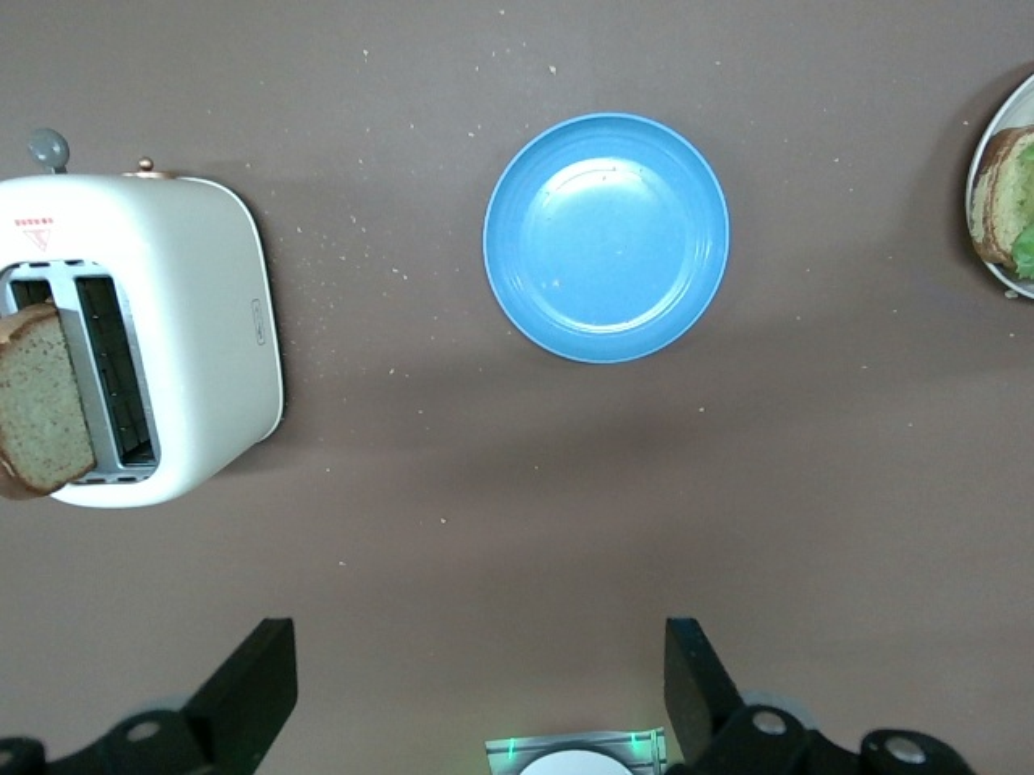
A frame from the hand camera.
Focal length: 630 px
width across the blue plate: 198mm
3D dist the toaster at <146, 257> to the blue plate at <608, 217>: 338mm
foreground pick, the blue plate vs the toaster: the toaster
